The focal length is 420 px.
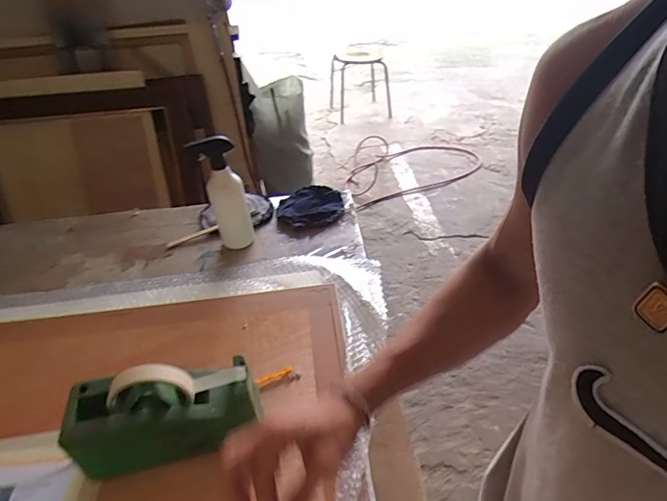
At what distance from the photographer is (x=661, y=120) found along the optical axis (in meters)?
0.16

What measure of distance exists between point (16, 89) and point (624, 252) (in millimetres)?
1945

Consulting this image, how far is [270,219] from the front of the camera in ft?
3.26

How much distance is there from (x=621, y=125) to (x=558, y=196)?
0.146 feet

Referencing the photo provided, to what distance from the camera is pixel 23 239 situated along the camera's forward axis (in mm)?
953

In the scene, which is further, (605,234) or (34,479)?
(34,479)

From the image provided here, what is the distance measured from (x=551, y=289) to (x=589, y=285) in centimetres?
2.6

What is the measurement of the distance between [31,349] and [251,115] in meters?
1.51

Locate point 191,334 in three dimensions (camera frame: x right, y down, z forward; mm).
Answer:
(-222, 131, 658)

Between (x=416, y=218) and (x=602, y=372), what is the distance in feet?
7.50

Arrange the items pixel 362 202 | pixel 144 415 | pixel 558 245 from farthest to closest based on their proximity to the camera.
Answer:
pixel 362 202 → pixel 144 415 → pixel 558 245

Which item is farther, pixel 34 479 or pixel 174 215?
pixel 174 215

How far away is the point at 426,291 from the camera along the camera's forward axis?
194.0 cm

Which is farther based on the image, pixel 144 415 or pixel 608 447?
pixel 144 415

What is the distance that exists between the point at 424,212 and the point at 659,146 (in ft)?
7.76

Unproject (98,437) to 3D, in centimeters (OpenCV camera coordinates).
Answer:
(-25.2, 20.0, 45.2)

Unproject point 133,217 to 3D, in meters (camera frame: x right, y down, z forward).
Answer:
(-0.492, -0.081, 1.035)

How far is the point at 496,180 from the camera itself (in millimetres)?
2650

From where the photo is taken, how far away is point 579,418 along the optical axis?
202 mm

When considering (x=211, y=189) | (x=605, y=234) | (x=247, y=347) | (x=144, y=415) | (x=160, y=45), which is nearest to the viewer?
(x=605, y=234)

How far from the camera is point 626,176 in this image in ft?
0.57

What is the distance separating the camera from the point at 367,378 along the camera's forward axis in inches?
15.31

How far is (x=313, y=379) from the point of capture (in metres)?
0.59
